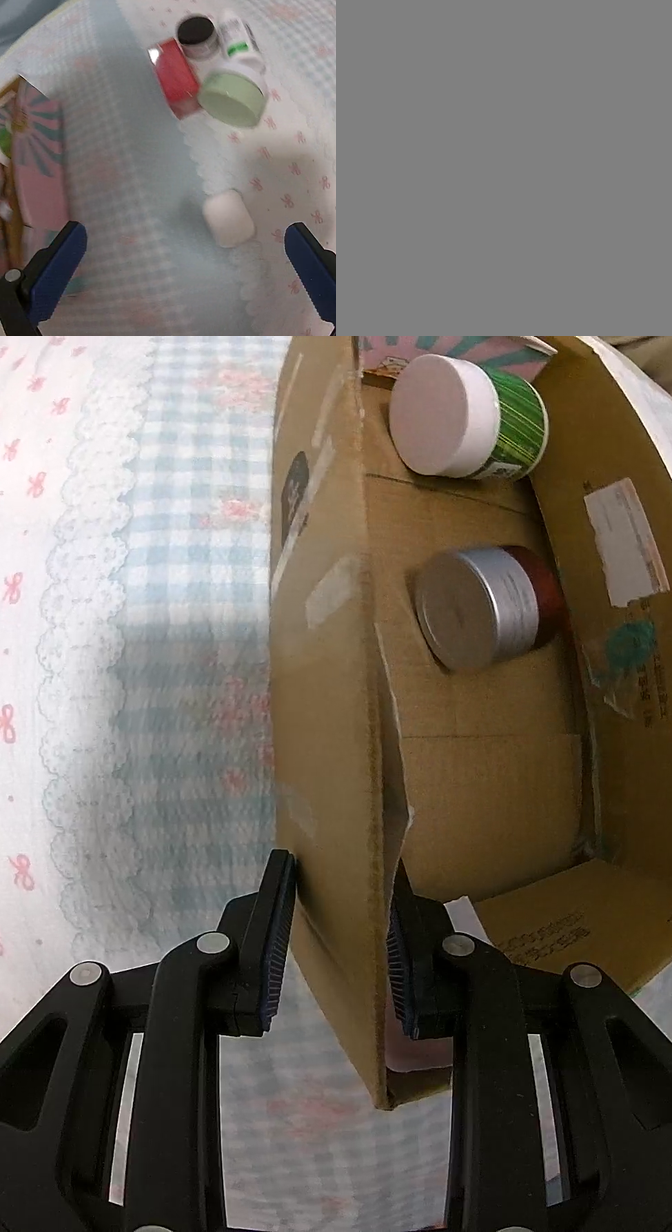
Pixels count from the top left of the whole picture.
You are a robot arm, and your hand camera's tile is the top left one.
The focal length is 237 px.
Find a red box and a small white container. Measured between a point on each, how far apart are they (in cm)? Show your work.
Red box: at (178, 79), depth ≈ 27.2 cm
Small white container: at (228, 220), depth ≈ 24.3 cm
Gap in the image plane ≈ 16.8 cm
Depth gap = 27.2 − 24.3 = 2.9 cm
Straight-line distance = √(gap in the image plane² + depth gap²) = √(16.8² + 2.9²) = 17.0 cm
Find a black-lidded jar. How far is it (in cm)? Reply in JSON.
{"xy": [197, 33], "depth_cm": 28.6}
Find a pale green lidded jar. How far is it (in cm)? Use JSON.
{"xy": [231, 100], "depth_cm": 22.7}
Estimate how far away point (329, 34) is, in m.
0.274
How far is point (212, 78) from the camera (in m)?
0.239
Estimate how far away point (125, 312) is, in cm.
23.2
